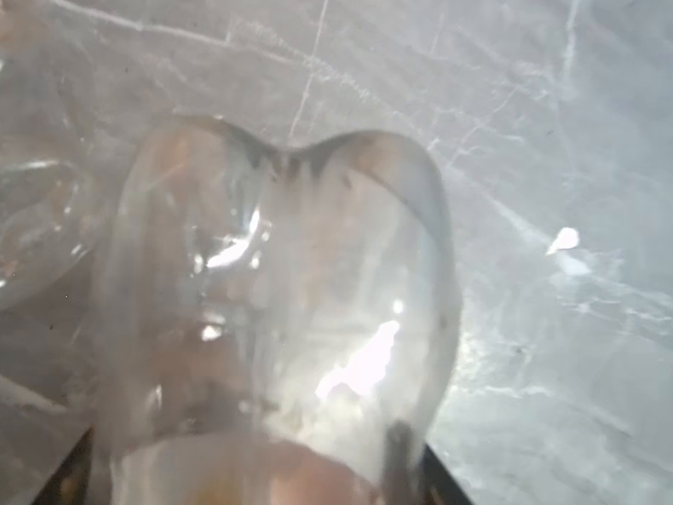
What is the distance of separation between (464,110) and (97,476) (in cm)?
14.6

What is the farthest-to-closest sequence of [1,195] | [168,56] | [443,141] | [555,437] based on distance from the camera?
[555,437] → [443,141] → [168,56] → [1,195]

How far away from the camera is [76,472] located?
7.6cm

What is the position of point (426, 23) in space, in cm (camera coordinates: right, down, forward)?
(2.9, -7.2, 16.2)

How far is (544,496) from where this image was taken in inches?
7.45

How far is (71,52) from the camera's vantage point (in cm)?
12.0

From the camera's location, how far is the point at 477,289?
0.175m

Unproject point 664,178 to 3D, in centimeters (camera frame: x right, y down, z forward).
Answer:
(11.9, -2.8, 20.3)

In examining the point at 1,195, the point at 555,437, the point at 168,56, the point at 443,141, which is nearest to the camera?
the point at 1,195

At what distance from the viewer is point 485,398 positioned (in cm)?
17.8

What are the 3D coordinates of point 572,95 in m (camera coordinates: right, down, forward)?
(0.083, -0.054, 0.186)

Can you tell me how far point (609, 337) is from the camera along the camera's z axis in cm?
19.6

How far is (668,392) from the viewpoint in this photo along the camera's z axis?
0.207 meters

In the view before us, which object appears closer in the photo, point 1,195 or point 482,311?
point 1,195

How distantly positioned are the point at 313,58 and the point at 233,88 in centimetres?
2.8

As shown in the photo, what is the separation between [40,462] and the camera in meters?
0.127

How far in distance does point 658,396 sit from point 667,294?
1.33 inches

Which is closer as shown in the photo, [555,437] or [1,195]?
[1,195]

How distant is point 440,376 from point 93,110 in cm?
13.1

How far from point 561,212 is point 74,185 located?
0.163m

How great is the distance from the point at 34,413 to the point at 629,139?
0.216 meters

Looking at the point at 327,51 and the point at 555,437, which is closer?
the point at 327,51

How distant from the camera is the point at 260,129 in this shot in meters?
0.143
